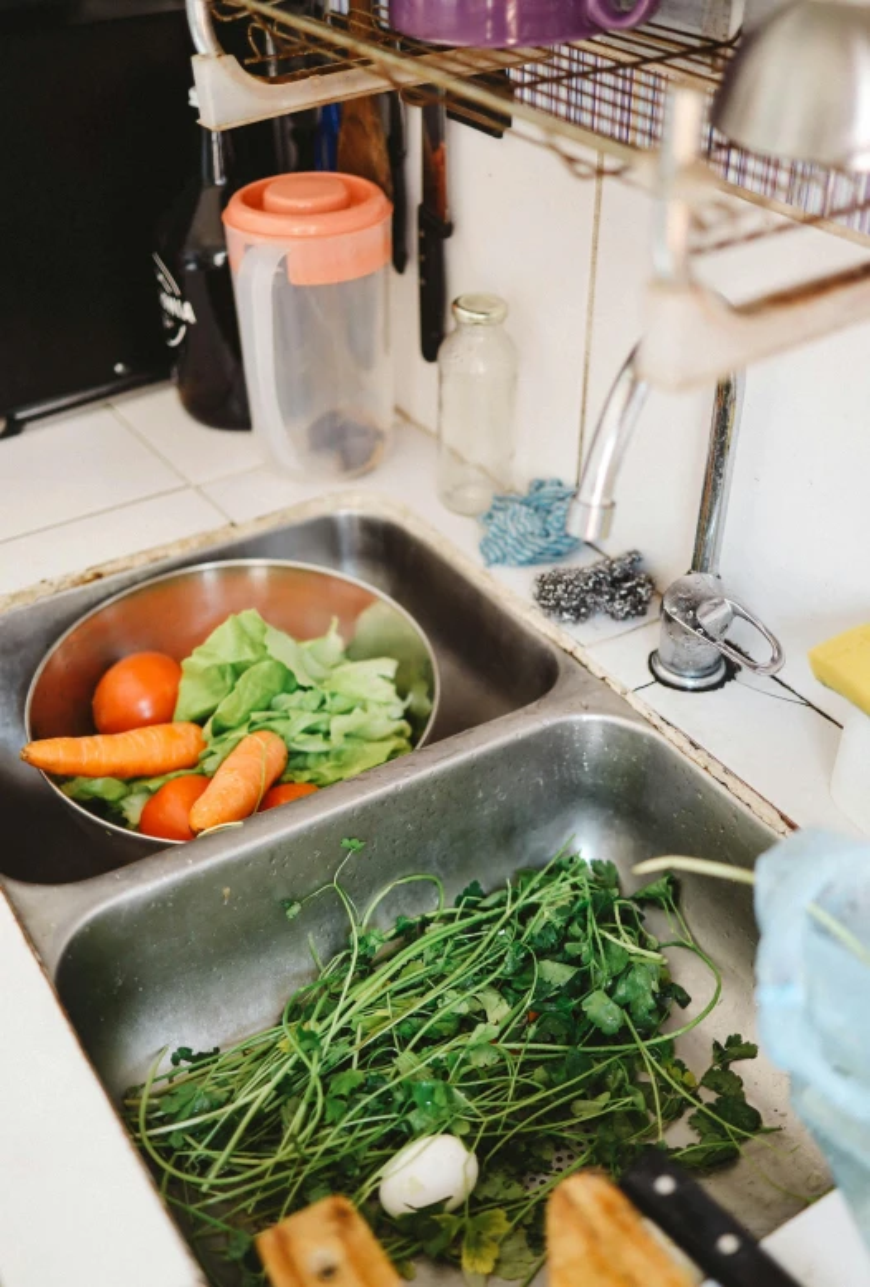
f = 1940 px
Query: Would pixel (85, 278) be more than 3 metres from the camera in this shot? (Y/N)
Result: N
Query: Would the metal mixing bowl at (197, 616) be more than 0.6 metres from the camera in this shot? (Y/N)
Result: Y
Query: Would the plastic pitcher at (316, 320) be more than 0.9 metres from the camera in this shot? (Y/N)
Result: Y
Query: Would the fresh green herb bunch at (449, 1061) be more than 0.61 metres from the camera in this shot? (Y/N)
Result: Y
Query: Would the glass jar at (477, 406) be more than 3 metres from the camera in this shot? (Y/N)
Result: N
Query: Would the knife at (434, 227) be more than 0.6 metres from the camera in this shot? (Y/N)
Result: Y
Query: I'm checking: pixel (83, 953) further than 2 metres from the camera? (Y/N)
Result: N
